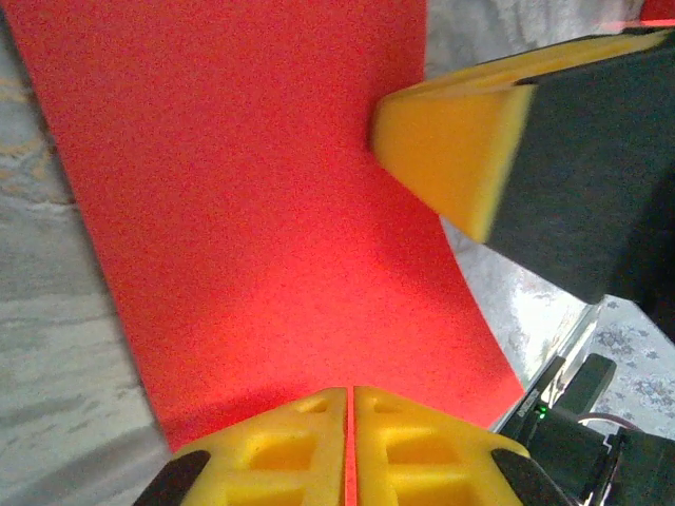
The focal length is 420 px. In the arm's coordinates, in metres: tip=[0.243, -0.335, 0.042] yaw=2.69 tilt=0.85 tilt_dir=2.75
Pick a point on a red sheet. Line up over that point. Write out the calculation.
Red sheet: at (244, 201)
Going straight down, the gripper lands at: (270, 359)
Error right in the image ≈ -0.005 m
Error up in the image ≈ 0.044 m
Image right, in the arm's axes = (cos(yaw), sin(yaw)) = (cos(2.69), sin(2.69)) = (-0.900, 0.436)
Image up, in the arm's axes = (-sin(yaw), cos(yaw)) = (-0.436, -0.900)
Move = error right × image right + error up × image up = -0.005 × (-0.900, 0.436) + 0.044 × (-0.436, -0.900) = (-0.015, -0.042) m
Goal = tip + move = (0.243, -0.335) + (-0.015, -0.042) = (0.228, -0.377) m
Distance to move = √((-0.015)² + (-0.042)²) = 0.045 m
Lined up before moving (within 0.02 m)? 0.045 ≥ 0.02, so no
